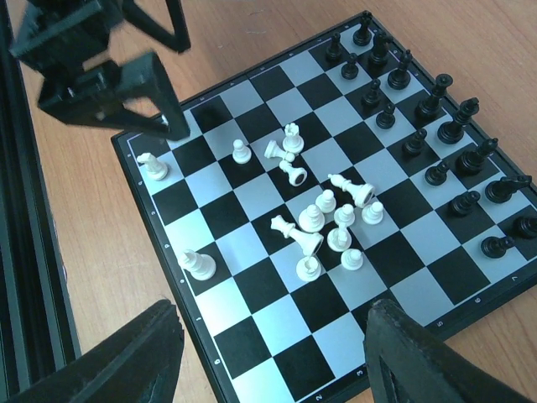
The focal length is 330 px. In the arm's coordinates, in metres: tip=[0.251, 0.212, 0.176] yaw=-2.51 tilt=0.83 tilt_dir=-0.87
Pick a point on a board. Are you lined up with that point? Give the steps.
Board: at (278, 337)
Going straight down, the gripper lands at: (288, 327)
Error right in the picture: about -0.007 m
Error up in the picture: about -0.007 m
Picture right, in the arm's axes = (cos(yaw), sin(yaw)) = (cos(-2.51), sin(-2.51)) = (-0.807, -0.590)
Picture up, in the arm's axes = (-sin(yaw), cos(yaw)) = (0.590, -0.807)
Move = error right * picture right + error up * picture up = -0.007 * (-0.807, -0.590) + (-0.007) * (0.590, -0.807) = (0.002, 0.010) m
Goal = tip + move = (0.251, 0.212) + (0.002, 0.010) = (0.253, 0.222) m
Distance to move = sqrt(0.002^2 + 0.010^2) = 0.010 m
Lined up (within 0.02 m)? 0.010 < 0.02, so yes
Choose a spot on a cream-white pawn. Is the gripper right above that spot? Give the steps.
Cream-white pawn: at (373, 211)
Going straight down, the gripper lands at: (288, 327)
Error right in the picture: about 0.064 m
Error up in the picture: about 0.079 m
Picture right, in the arm's axes = (cos(yaw), sin(yaw)) = (cos(-2.51), sin(-2.51)) = (-0.807, -0.590)
Picture up, in the arm's axes = (-sin(yaw), cos(yaw)) = (0.590, -0.807)
Move = error right * picture right + error up * picture up = 0.064 * (-0.807, -0.590) + 0.079 * (0.590, -0.807) = (-0.005, -0.102) m
Goal = tip + move = (0.251, 0.212) + (-0.005, -0.102) = (0.246, 0.110) m
Distance to move = sqrt((-0.005)^2 + (-0.102)^2) = 0.102 m
Lined up (within 0.02 m)? 0.102 >= 0.02, so no
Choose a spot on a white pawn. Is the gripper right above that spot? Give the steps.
White pawn: at (155, 168)
Going straight down, the gripper lands at: (288, 327)
Error right in the picture: about -0.110 m
Error up in the picture: about 0.123 m
Picture right, in the arm's axes = (cos(yaw), sin(yaw)) = (cos(-2.51), sin(-2.51)) = (-0.807, -0.590)
Picture up, in the arm's axes = (-sin(yaw), cos(yaw)) = (0.590, -0.807)
Move = error right * picture right + error up * picture up = -0.110 * (-0.807, -0.590) + 0.123 * (0.590, -0.807) = (0.161, -0.034) m
Goal = tip + move = (0.251, 0.212) + (0.161, -0.034) = (0.412, 0.178) m
Distance to move = sqrt(0.161^2 + (-0.034)^2) = 0.165 m
Lined up (within 0.02 m)? 0.165 >= 0.02, so no
